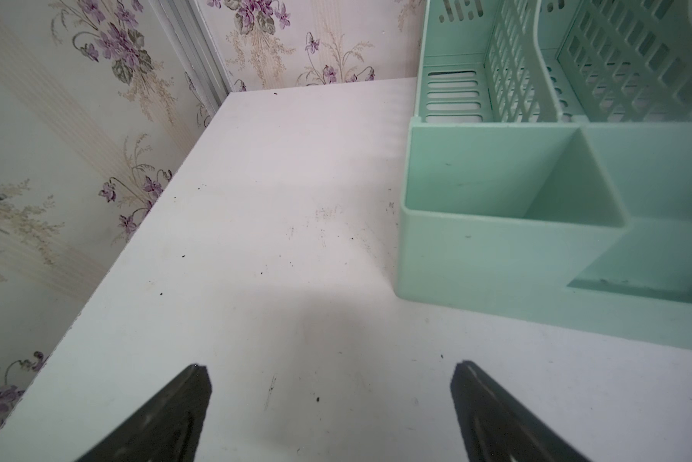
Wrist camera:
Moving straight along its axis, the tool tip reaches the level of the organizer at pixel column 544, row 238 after 3.2cm.
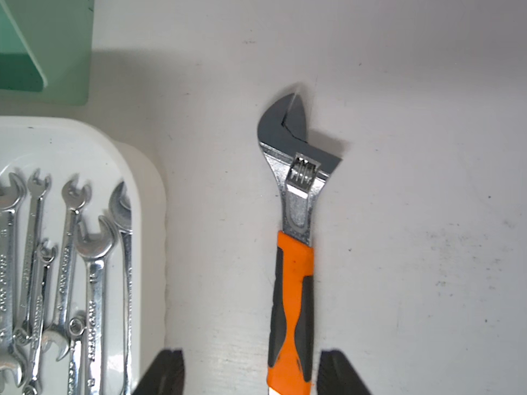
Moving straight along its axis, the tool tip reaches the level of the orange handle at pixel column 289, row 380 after 8.4cm.
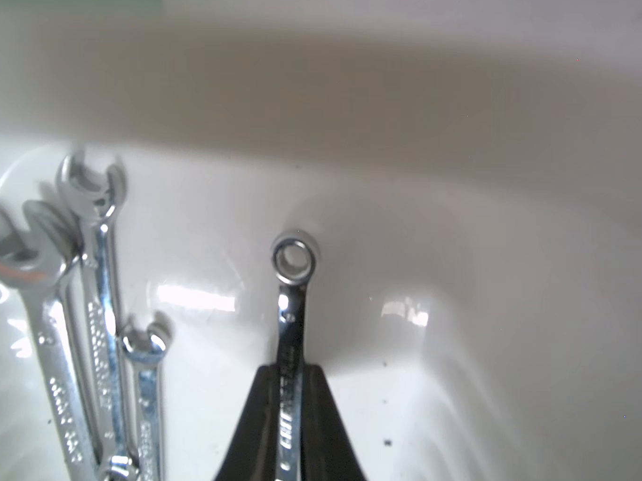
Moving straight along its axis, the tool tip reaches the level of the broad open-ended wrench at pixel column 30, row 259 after 1.1cm.
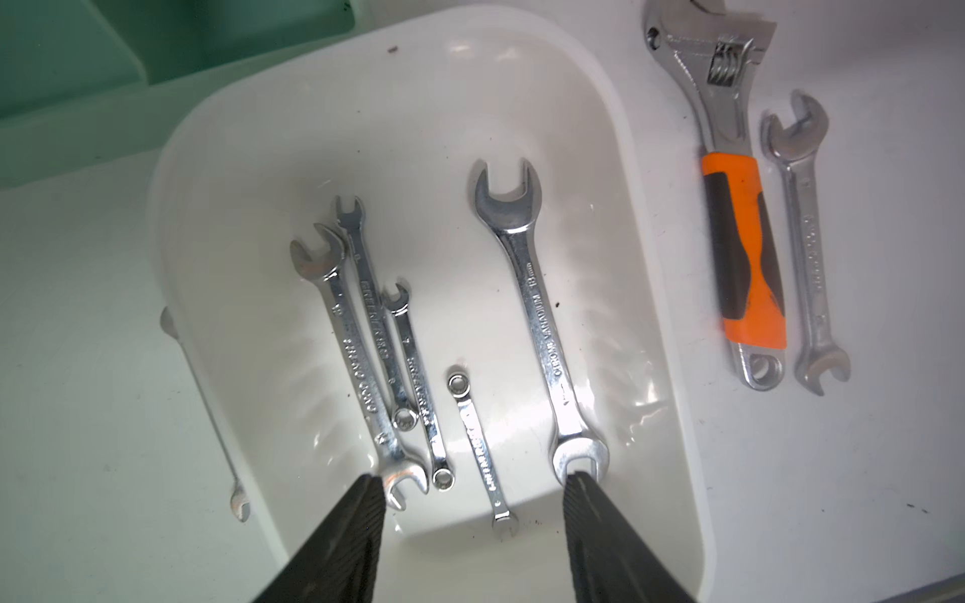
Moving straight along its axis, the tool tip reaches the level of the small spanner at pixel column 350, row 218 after 10.8cm.
